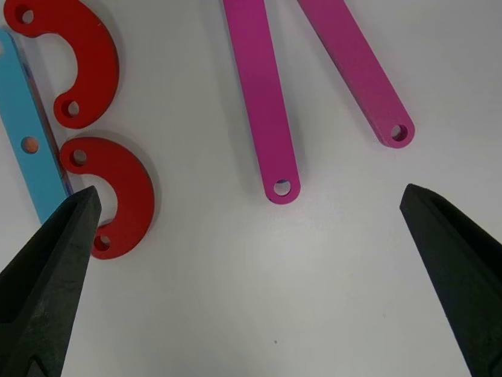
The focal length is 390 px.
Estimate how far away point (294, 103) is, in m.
0.215
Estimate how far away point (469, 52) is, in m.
0.207
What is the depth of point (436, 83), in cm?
21.1
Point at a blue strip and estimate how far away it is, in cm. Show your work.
Position in the image: (23, 126)
Endpoints: (5, 129), (41, 115)
Span in the image = sqrt((41 - 5)^2 + (129 - 115)^2) = 39 px
Physical span: about 2.2 cm
Distance from the camera = focal length * physical span / span in the image = 390 * 2.2 / 39 = 22.0 cm
